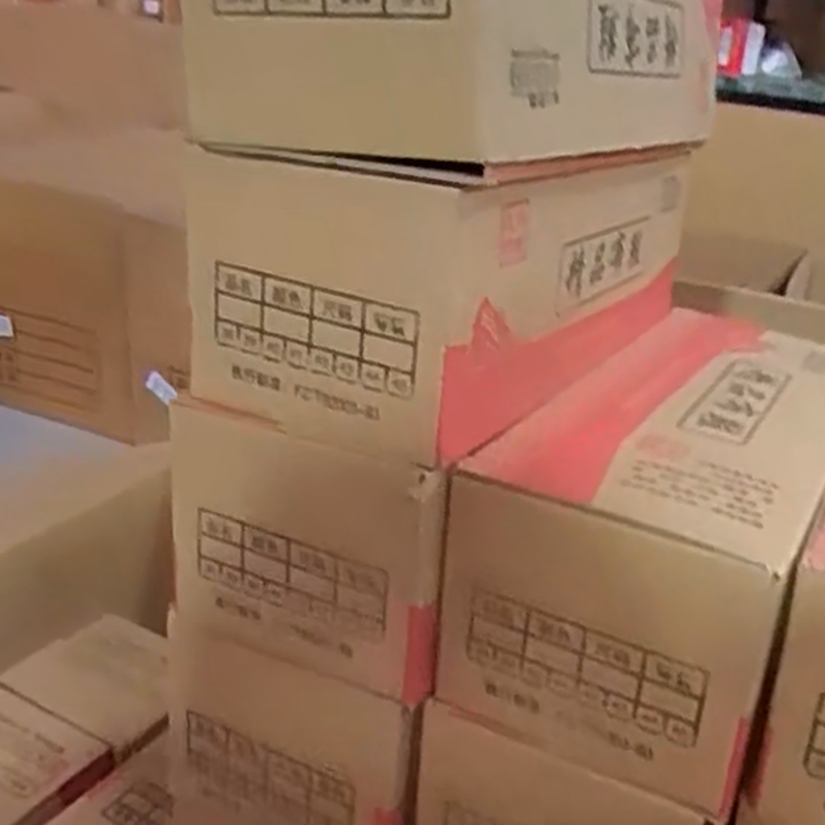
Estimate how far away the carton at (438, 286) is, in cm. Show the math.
Edges: (189, 304), (669, 307)
True size ≈ 23.9 cm
Size in pixels = √((669 - 189)² + (307 - 304)²) = 480 px
Focal length ≈ 970 px
Depth = focal length × true size / size in pixels = 970 × 23.9 / 480 = 48.3 cm
